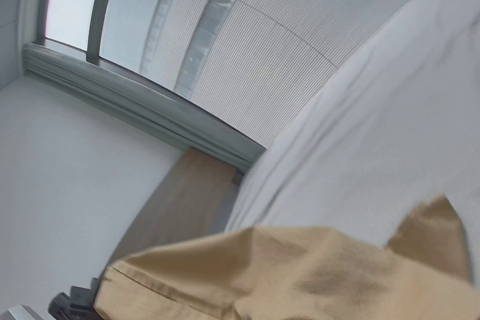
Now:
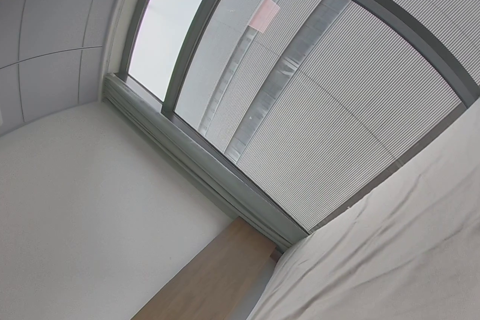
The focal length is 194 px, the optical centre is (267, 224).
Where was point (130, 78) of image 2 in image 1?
[48, 40]
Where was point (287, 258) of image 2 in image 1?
[249, 175]
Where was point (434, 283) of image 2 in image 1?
[407, 113]
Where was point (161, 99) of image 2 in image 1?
[84, 49]
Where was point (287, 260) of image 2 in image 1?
[249, 176]
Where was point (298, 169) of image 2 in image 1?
[243, 79]
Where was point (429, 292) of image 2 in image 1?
[404, 122]
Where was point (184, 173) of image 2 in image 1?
[123, 117]
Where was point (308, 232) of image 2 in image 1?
[266, 147]
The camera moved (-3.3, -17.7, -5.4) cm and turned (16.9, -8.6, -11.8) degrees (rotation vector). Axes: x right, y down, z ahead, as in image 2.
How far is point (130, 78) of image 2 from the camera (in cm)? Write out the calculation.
Same point in image 1: (48, 40)
Lens distortion: too large to triangulate
Estimated depth: about 149.6 cm
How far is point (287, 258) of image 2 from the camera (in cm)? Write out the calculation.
Same point in image 1: (249, 175)
Lens distortion: small
Corrected for the turn = (249, 175) rotated by (-16.9, 8.6, 11.8) degrees = (283, 233)
Shift in y = 233 - 258 = -25 px
Pixels from centre = 233 - 224 = 9 px
Depth = (focal length * move down - pixels from centre * move ahead) / shift = (194 * (-17.7) - 9 * (-5.4)) / (-25) = (-3433.8 - (-48.6)) / (-25) = -3385.2 / (-25) = 135.4 cm
